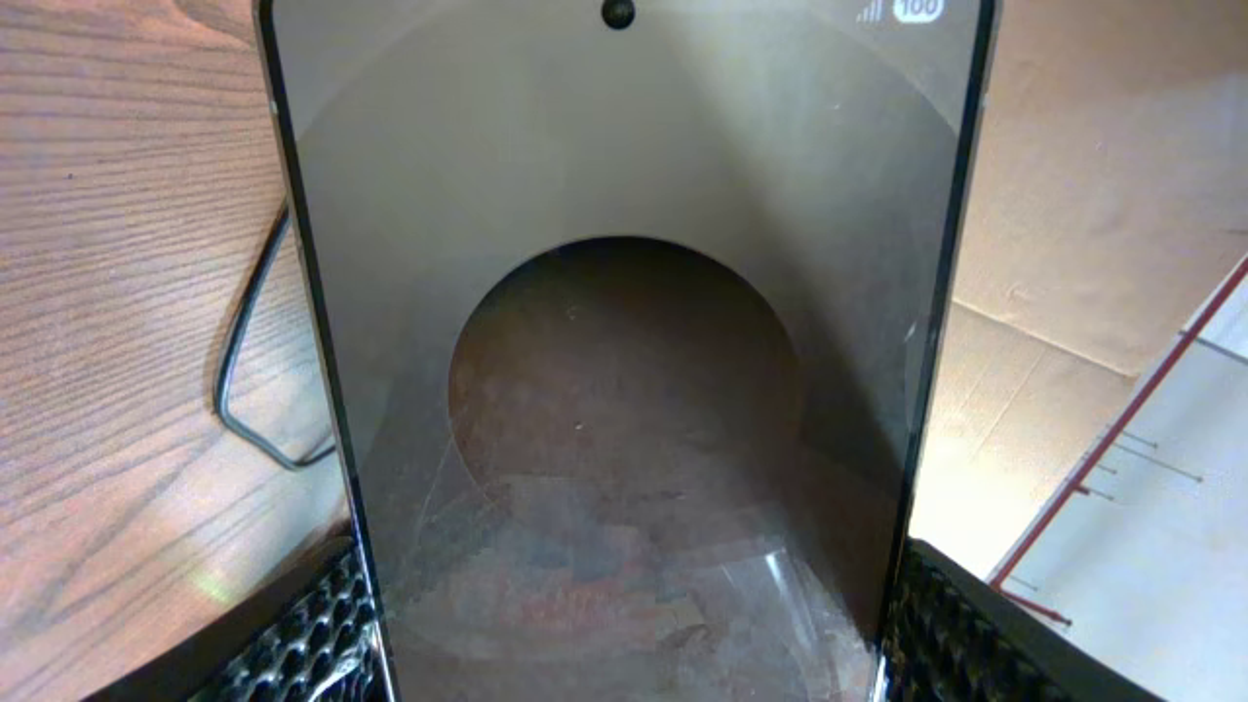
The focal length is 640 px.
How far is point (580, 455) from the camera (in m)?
0.085
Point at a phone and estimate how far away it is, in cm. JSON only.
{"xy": [630, 188], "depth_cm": 7.3}
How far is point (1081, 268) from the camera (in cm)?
78.2
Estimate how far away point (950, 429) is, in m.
0.884
